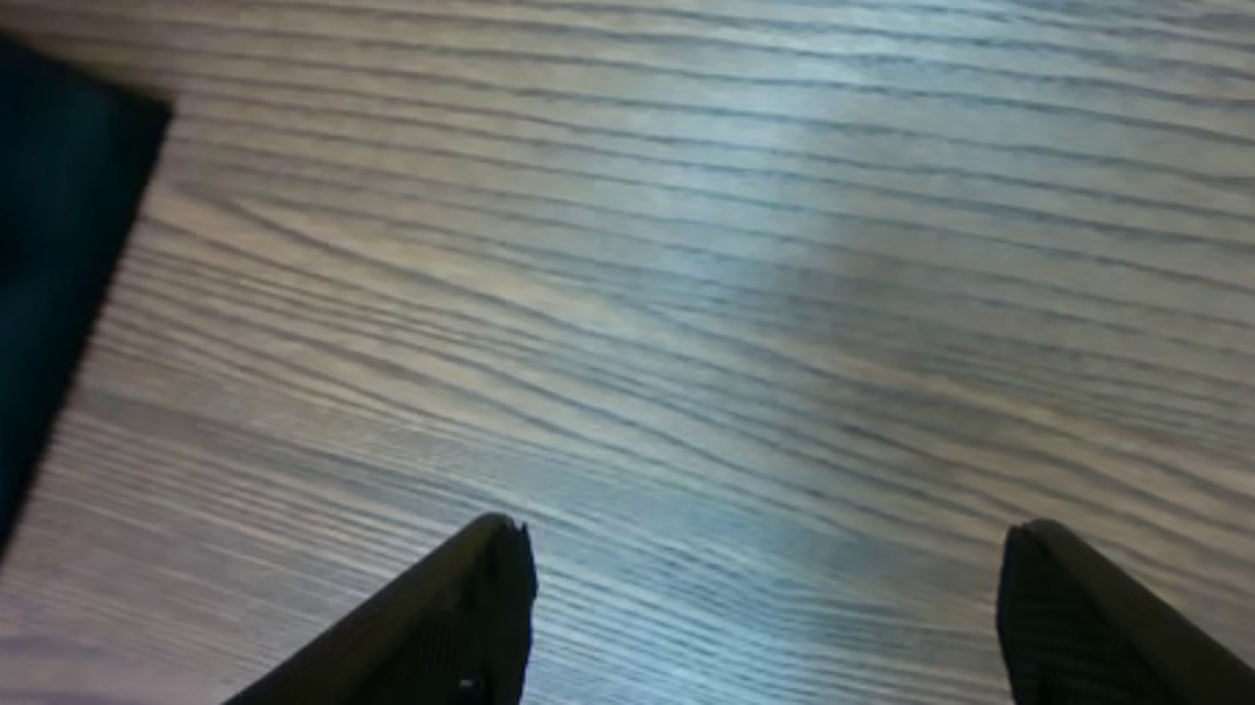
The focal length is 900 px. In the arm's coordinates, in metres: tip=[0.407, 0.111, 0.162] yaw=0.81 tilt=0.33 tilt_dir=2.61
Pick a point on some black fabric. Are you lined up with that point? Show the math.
Black fabric: pixel (26, 142)
Spot straight below the gripper: (811, 295)
Error right in the picture: about -0.240 m
Error up in the picture: about 0.045 m
Picture right, in the arm's axes = (cos(yaw), sin(yaw)) = (cos(0.81), sin(0.81)) = (0.689, 0.724)
Picture up, in the arm's axes = (-sin(yaw), cos(yaw)) = (-0.724, 0.689)
Move = error right * picture right + error up * picture up = -0.240 * (0.689, 0.724) + 0.045 * (-0.724, 0.689) = (-0.198, -0.143) m
Goal = tip + move = (0.407, 0.111) + (-0.198, -0.143) = (0.209, -0.032) m
Length of the move = sqrt((-0.198)^2 + (-0.143)^2) = 0.244 m
Lined up (within 0.02 m)? 0.244 >= 0.02, so no
